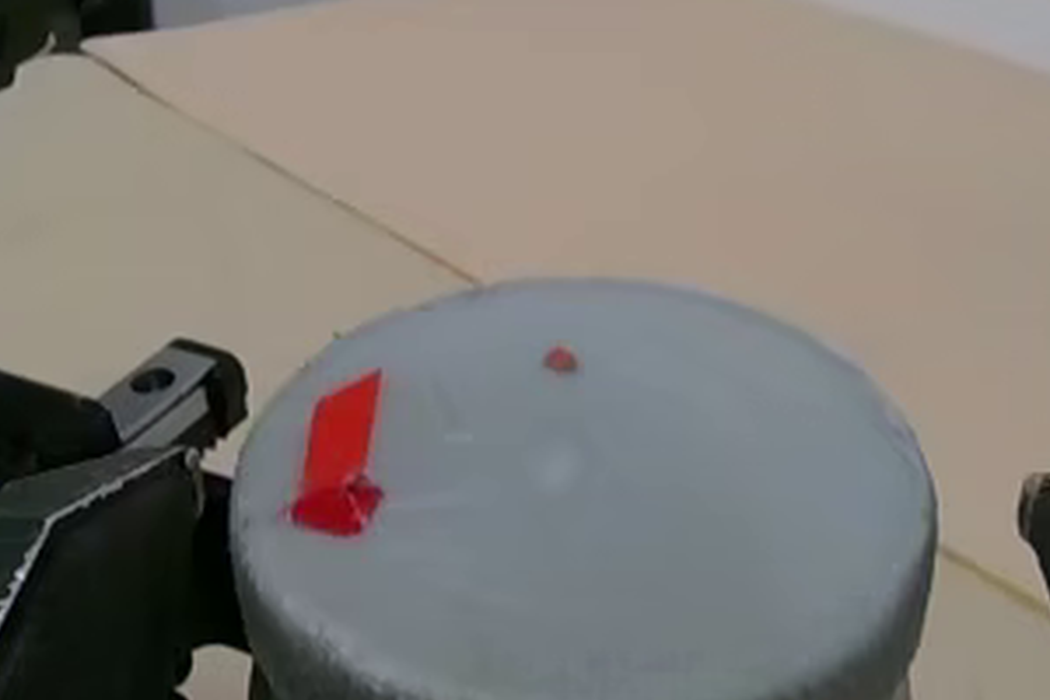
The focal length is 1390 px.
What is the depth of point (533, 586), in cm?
9.0
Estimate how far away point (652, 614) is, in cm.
8.9
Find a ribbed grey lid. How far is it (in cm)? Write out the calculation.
Pixel: (624, 575)
Edges: (236, 551), (932, 551)
Apparent span = 932 − 236 = 696 px
True span ≈ 4.9 cm
Depth = focal length × true span / apparent span = 1390 × 4.9 / 696 = 9.8 cm
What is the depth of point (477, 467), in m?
0.10
